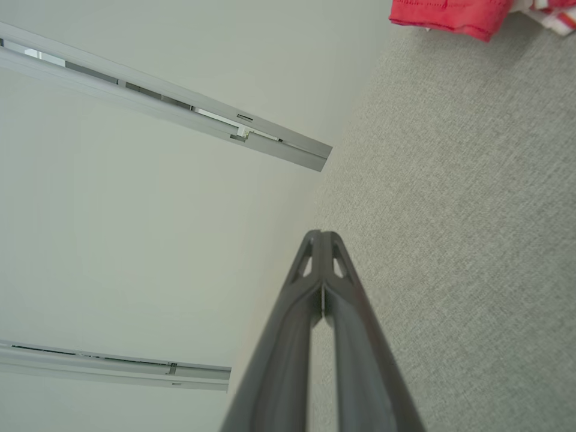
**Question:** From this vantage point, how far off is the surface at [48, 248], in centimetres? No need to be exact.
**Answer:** 63

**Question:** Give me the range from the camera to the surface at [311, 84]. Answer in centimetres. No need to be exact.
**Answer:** 58

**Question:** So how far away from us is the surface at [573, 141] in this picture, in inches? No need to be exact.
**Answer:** 5

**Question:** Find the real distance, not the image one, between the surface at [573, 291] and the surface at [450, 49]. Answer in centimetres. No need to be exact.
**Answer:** 19

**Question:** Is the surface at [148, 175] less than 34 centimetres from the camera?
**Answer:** No.

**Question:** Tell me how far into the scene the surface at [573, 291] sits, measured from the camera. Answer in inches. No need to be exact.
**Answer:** 4

